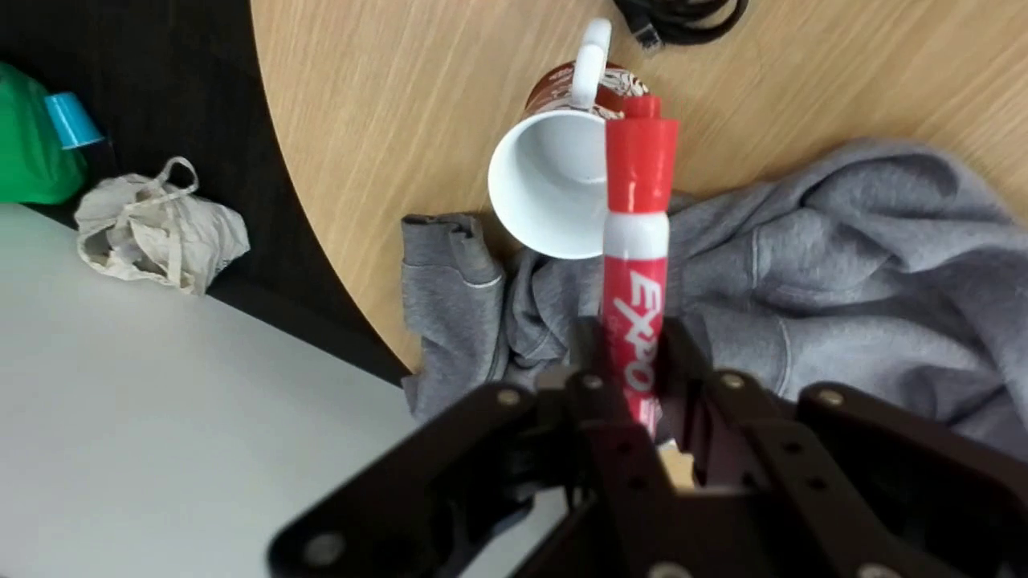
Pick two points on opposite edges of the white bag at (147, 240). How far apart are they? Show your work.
Physical size ≈ 30.1 cm
Edges: (110, 276), (195, 195)
Size in pixels = √((195 - 110)² + (276 - 195)²) = 117 px
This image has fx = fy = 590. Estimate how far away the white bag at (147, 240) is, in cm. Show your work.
Depth = focal length · physical size / size in pixels = 590 · 30.1 / 117 = 151.8 cm
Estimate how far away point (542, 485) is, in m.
0.12
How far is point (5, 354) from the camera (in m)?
1.28
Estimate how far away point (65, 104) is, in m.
1.33
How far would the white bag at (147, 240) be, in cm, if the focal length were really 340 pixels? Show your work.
Depth = focal length · physical size / size in pixels = 340 · 30.1 / 117 = 87.5 cm
